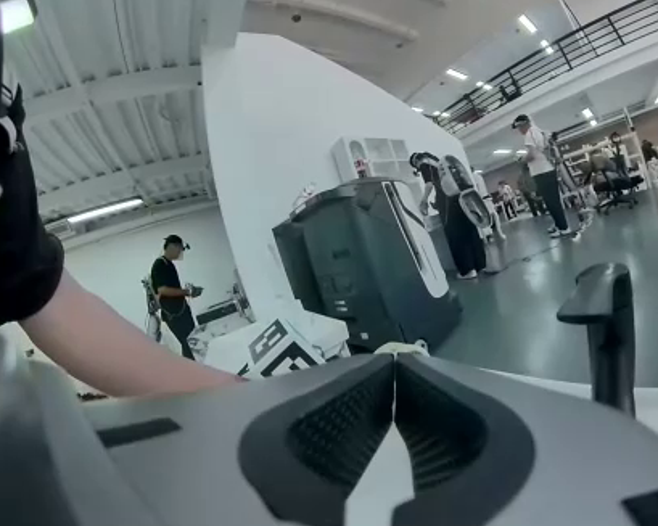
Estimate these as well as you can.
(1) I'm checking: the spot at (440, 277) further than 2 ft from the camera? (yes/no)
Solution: Yes
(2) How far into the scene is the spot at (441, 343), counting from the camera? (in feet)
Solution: That's 4.1 ft.
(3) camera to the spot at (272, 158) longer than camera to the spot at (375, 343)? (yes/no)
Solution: Yes
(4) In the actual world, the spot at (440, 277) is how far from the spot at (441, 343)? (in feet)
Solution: approx 1.3 ft
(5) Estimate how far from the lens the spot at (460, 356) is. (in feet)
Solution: Maybe 3.5 ft.
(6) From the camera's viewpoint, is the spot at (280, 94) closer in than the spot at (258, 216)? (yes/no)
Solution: No
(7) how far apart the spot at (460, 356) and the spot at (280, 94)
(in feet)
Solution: That's roughly 9.7 ft.
